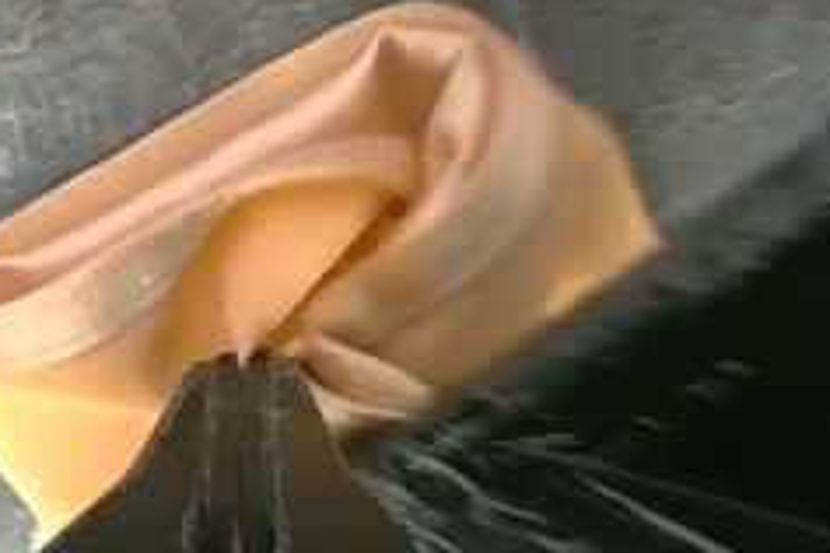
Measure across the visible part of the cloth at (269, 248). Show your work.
Actual size ~ 4.3 cm
Edge pixels: (190, 114), (371, 422)
Size in the image = sqrt((371 - 190)**2 + (422 - 114)**2) = 357 px
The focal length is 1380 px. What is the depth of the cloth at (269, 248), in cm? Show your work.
Distance from the camera = focal length * actual size / size in the image = 1380 * 4.3 / 357 = 16.6 cm
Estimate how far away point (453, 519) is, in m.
0.141
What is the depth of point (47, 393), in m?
0.154
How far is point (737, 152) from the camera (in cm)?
18.4
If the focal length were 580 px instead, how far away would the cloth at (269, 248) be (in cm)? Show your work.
Distance from the camera = focal length * actual size / size in the image = 580 * 4.3 / 357 = 7.0 cm
